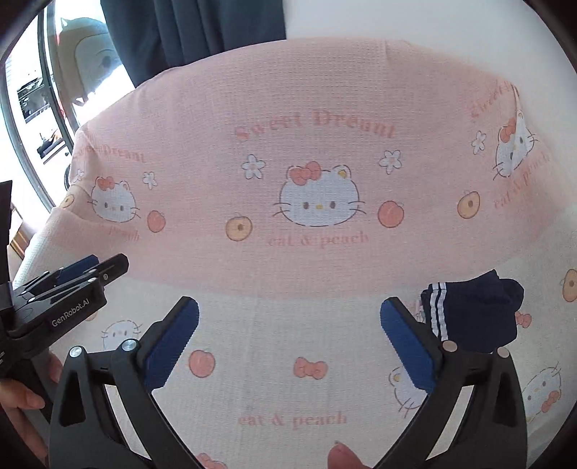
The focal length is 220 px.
Question: Give the range difference of pixel (x=188, y=221) relative to pixel (x=233, y=391).
Answer: I'd say 10.8 inches.

Question: What is the direct line distance between pixel (x=419, y=241) and pixel (x=363, y=415)?
Answer: They're about 14.8 inches apart.

Question: From where the camera sits, does pixel (x=363, y=415) lie nearer than pixel (x=419, y=241)?
Answer: Yes.

Question: What's the range from the camera to pixel (x=254, y=238)?
Answer: It's roughly 20.7 inches from the lens.

Question: the depth at pixel (x=331, y=204)?
Answer: About 21.0 inches from the camera.

